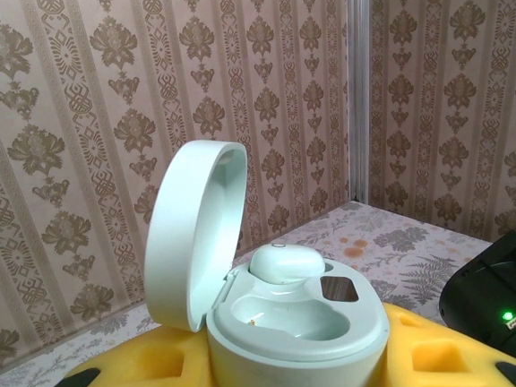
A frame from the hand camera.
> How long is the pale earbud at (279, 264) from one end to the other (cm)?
About 2.0 cm.
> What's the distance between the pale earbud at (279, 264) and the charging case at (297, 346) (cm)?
About 3.2 cm.
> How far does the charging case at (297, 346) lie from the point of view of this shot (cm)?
About 6.1 cm.
